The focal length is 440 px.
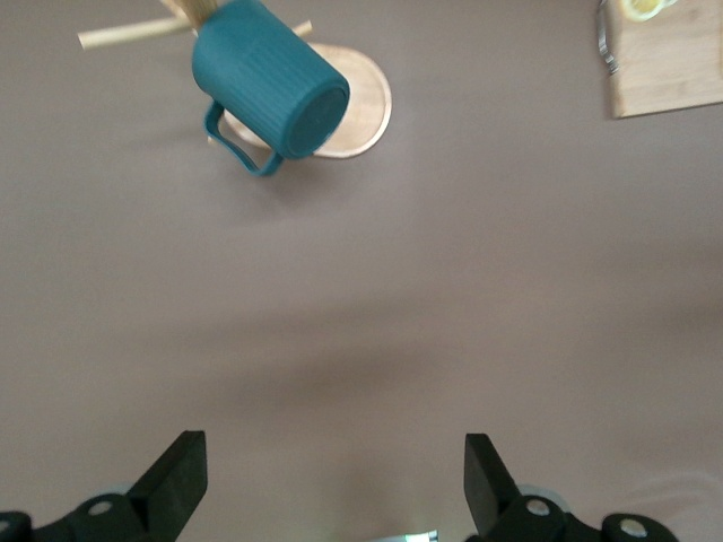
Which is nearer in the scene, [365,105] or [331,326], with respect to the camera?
[365,105]

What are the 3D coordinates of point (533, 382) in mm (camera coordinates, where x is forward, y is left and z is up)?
(672, -260, -164)

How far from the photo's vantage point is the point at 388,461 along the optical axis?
2.165 feet

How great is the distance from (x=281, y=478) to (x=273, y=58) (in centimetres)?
56.5

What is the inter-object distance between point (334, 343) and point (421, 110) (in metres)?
0.343

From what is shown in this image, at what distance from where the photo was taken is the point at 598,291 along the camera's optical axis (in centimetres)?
66.2

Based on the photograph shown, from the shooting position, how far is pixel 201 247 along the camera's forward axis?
0.578m

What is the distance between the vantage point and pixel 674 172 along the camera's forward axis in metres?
0.649

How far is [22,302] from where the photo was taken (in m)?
0.559

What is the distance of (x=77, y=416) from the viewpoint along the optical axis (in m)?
0.589

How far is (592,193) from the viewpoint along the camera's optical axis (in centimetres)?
63.7

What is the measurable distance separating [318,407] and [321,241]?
240 mm

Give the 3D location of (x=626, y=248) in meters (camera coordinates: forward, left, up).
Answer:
(0.658, -0.396, 0.041)

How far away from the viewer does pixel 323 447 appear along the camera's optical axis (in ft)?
2.110

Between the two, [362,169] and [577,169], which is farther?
[577,169]

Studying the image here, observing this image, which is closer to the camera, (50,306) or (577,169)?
(50,306)

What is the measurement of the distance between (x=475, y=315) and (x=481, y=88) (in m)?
0.317
